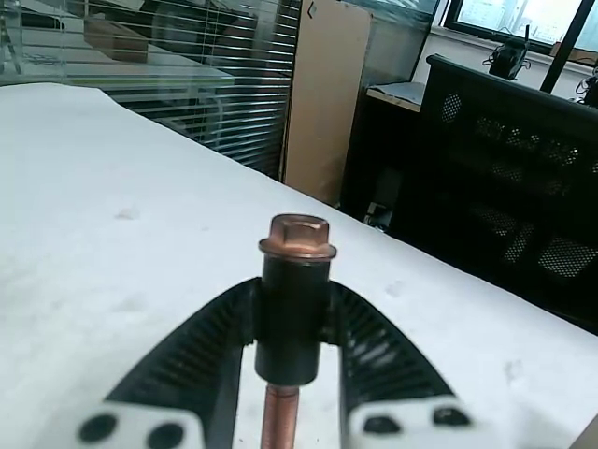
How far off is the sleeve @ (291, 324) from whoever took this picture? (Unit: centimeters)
Roughly 12 cm
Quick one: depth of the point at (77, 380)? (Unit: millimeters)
Roughly 223 mm
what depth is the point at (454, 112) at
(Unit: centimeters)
Roughly 51 cm
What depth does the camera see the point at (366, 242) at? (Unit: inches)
Roughly 18 in
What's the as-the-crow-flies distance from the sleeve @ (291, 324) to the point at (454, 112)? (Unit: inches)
Roughly 18 in
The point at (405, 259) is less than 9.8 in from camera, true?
No
